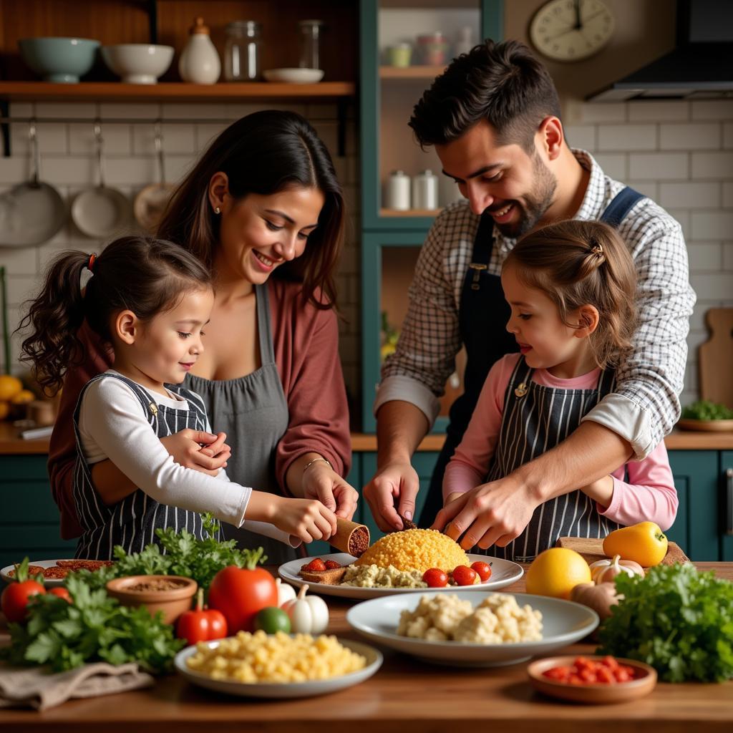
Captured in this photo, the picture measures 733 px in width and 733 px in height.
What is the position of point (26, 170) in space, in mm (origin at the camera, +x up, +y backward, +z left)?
(833, -4164, 1447)

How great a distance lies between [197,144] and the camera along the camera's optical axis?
417cm

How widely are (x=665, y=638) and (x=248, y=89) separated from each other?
3049mm

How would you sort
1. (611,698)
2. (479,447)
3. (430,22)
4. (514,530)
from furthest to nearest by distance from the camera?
(430,22) > (479,447) > (514,530) > (611,698)

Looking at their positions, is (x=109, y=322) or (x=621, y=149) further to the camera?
(x=621, y=149)

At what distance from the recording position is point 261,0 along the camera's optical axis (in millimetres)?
4031

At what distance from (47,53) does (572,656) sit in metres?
3.30

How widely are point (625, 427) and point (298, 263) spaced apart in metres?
0.92

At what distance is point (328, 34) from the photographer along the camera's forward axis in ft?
13.3

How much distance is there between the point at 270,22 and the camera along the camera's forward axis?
4.05 meters

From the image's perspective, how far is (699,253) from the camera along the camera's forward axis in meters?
4.21

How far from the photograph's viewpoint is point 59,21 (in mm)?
4062

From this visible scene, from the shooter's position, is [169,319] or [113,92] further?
[113,92]

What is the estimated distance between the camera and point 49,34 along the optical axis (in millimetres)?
4070

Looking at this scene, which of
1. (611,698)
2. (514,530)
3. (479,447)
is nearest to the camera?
(611,698)

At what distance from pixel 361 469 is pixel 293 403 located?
1.25m

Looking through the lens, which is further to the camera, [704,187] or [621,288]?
[704,187]

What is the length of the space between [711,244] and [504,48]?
2324 mm

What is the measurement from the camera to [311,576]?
5.28ft

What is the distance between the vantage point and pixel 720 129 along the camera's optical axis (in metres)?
4.18

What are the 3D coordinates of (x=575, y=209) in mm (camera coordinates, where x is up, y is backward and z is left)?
(366, -2281, -486)

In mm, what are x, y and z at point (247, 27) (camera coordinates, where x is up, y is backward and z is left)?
(1332, -3848, 468)

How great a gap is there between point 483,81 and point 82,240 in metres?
2.53
